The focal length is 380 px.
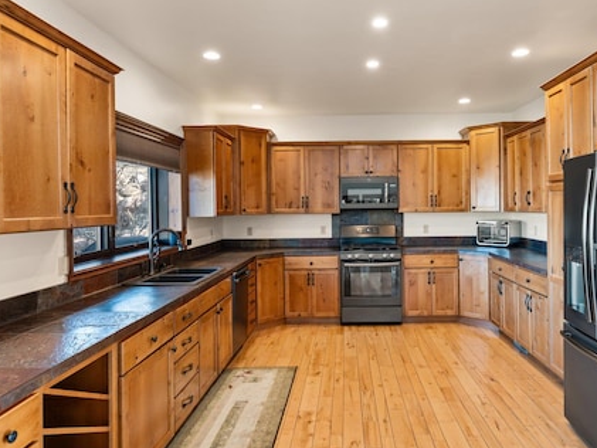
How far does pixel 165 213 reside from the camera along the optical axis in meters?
4.12

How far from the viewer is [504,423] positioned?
2.53 metres

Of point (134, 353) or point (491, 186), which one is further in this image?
point (491, 186)

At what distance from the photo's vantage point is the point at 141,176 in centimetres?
384

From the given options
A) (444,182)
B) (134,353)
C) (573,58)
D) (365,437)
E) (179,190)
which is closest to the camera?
(134,353)

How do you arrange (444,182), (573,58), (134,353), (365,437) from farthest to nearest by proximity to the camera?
(444,182), (573,58), (365,437), (134,353)

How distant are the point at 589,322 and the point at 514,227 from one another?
120 inches

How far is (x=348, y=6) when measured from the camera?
2.37 metres

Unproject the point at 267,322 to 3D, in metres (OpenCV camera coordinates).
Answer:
(-0.35, 1.21, 4.90)

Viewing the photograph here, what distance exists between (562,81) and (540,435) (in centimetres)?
243

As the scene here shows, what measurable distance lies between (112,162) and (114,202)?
24 centimetres

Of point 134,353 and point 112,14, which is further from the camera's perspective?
point 112,14

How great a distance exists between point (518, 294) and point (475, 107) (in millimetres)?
2510

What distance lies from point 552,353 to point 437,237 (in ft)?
7.97

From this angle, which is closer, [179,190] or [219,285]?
[219,285]

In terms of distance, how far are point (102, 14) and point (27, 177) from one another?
4.78 feet

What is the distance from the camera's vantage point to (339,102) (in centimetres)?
466

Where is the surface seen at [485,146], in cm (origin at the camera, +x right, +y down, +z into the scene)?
(241, -99, 462)

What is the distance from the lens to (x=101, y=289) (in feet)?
9.45

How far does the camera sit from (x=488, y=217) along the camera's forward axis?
5.17 m

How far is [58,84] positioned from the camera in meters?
2.01

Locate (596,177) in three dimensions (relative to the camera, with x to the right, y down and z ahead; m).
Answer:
(1.65, -0.25, 1.92)

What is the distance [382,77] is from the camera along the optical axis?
368 centimetres
